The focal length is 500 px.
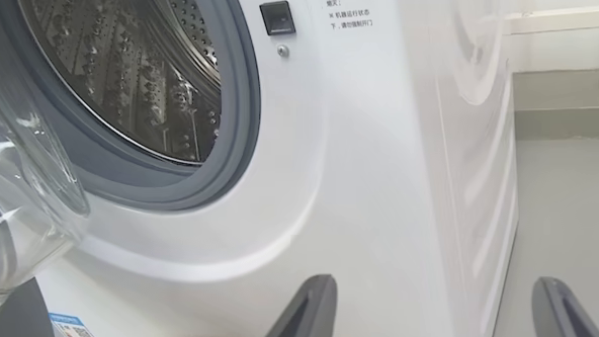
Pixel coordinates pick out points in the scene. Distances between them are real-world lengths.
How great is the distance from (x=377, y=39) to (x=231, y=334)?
0.399 meters

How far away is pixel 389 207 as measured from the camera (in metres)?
0.396

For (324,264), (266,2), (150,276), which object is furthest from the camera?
(150,276)

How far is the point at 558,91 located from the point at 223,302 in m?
0.976

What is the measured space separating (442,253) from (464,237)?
0.085 meters

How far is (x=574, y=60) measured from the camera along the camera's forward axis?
118.2cm

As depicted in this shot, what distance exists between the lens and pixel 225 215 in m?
0.518

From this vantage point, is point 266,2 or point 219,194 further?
point 219,194

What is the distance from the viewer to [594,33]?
1.135m

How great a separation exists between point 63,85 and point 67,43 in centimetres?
14.4

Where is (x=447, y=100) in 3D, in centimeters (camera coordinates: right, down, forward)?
(12.1, -5.8, 41.1)

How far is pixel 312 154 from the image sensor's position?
429 millimetres

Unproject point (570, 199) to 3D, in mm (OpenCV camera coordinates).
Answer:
(506, 51, 862)

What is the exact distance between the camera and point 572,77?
3.944ft

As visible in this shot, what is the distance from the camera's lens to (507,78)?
0.695 m

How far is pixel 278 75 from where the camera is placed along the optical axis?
1.346ft

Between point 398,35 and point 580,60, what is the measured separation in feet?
3.519

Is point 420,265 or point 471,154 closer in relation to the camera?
point 420,265

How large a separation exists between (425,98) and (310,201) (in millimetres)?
136

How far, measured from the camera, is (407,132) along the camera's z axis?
357 mm

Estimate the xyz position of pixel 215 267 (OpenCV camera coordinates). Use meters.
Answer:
(-0.090, 0.107, 0.556)

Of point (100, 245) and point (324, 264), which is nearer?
point (324, 264)

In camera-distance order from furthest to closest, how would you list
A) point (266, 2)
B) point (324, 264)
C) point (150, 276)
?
point (150, 276), point (324, 264), point (266, 2)
